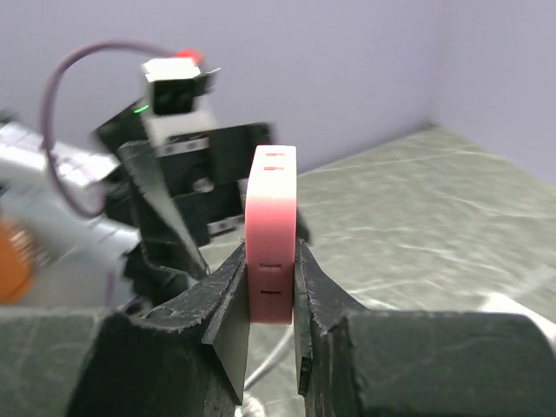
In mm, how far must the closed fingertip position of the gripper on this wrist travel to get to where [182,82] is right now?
187

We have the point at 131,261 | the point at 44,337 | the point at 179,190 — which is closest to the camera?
the point at 44,337

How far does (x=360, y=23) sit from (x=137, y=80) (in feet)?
1.592

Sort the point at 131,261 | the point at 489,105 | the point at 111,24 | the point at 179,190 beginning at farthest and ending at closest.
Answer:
the point at 489,105 → the point at 111,24 → the point at 131,261 → the point at 179,190

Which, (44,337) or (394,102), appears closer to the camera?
(44,337)

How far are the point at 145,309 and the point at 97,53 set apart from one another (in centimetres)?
46.8

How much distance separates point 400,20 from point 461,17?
13.2 cm

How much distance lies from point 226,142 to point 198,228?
81mm

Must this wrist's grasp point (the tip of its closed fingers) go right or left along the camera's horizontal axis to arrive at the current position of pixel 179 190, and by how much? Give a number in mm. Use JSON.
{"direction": "left", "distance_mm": 88}

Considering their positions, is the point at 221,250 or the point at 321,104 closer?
the point at 221,250

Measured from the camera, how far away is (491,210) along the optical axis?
25.08 inches

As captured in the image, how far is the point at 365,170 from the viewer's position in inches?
31.74

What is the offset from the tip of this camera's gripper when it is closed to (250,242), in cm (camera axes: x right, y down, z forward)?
(-0.6, -0.6, -3.3)

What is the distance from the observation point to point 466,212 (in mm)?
645

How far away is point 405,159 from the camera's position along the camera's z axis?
81.2cm

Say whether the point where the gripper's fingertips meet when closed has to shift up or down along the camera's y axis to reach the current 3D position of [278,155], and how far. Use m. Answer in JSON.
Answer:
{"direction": "up", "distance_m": 0.039}

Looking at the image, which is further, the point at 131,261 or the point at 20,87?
the point at 20,87

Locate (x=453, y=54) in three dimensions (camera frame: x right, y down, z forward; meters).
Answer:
(0.401, -0.362, 0.805)

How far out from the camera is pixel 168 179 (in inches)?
11.73

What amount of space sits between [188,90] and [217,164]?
66 mm

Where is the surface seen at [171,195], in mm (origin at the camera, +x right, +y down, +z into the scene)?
(-100, -10, 302)

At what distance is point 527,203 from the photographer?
0.632 metres

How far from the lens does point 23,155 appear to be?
0.400 m

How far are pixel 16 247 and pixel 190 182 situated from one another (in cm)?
61.1

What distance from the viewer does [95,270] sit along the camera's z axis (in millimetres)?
702

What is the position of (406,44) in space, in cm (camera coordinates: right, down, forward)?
(28.8, -38.4, 80.4)

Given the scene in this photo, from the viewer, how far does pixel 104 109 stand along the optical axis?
0.672 m
